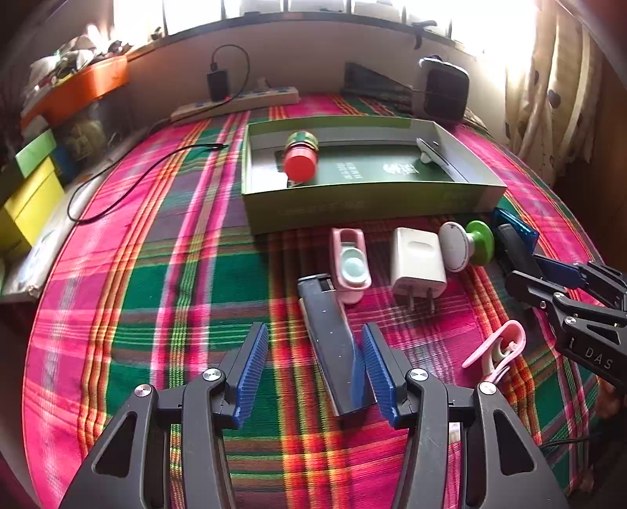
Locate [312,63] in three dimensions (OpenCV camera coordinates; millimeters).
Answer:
(0, -455, 401)

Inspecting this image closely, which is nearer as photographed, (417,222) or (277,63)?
(417,222)

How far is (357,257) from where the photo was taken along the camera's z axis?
131 millimetres

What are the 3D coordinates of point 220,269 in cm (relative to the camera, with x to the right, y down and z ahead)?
(-6.1, 0.2, 15.2)

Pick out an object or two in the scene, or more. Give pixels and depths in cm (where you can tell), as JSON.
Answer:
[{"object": "green tray box", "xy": [368, 204], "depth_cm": 16.4}, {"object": "red-capped bottle", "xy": [300, 165], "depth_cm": 18.8}, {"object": "black flat bar", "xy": [333, 345], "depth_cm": 11.1}, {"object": "white charger", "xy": [417, 266], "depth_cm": 13.0}, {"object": "power strip", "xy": [235, 104], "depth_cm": 36.5}, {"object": "black cable", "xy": [138, 180]}]

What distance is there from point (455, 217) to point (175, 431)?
25.8 centimetres

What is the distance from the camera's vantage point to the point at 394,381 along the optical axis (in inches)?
2.85

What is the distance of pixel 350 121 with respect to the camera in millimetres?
243

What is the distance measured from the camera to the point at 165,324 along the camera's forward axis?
0.414 feet

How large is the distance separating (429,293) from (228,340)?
11.8 cm

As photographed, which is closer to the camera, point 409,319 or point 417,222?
point 409,319

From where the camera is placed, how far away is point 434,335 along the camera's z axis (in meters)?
0.124

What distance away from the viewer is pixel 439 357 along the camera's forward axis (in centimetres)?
11.5

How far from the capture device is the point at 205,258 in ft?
0.516

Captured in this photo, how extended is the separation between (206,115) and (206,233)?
0.348 meters

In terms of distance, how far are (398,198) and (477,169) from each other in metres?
0.137

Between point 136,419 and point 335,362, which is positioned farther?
point 335,362

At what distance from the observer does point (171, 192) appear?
0.688 feet
